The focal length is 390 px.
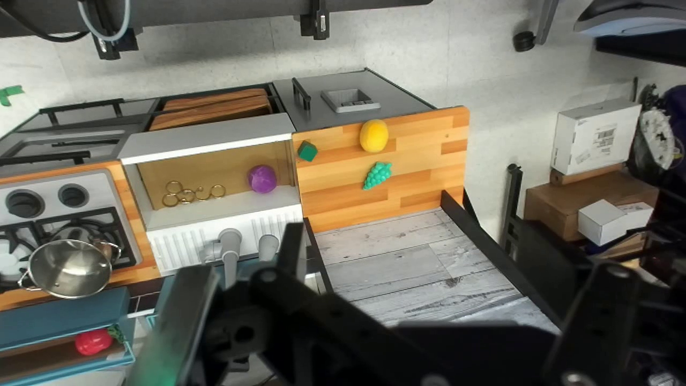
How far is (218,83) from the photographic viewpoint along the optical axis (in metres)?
1.239

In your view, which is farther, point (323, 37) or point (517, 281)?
point (517, 281)

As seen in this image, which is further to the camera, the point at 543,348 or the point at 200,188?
the point at 200,188

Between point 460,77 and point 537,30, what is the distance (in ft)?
0.948

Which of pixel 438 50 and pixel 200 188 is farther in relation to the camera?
pixel 438 50

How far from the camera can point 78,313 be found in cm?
74.6

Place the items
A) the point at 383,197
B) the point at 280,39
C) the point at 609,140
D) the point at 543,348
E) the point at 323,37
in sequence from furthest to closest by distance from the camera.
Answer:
the point at 609,140, the point at 280,39, the point at 383,197, the point at 323,37, the point at 543,348

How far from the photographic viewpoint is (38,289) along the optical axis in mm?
733

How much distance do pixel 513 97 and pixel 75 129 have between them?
1.369 meters

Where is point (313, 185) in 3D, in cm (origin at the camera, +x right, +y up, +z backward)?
(-6.5, 1.9, -82.5)

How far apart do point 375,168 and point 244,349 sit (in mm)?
716

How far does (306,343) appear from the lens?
94 mm

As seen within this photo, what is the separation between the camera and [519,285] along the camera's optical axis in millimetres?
686

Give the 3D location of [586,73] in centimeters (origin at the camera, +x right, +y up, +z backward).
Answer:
(89.3, 44.6, -145.3)

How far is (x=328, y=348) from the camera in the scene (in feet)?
0.278

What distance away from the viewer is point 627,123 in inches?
58.29

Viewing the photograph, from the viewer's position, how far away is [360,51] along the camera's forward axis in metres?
1.272

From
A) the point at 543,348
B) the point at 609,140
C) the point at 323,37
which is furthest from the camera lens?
the point at 609,140

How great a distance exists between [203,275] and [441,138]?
0.779 m

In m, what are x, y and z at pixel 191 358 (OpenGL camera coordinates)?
(-0.032, -0.035, -0.083)

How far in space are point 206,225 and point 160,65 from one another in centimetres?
62.9

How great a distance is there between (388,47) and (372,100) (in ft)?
1.429

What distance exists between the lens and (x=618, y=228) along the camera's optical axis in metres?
1.375
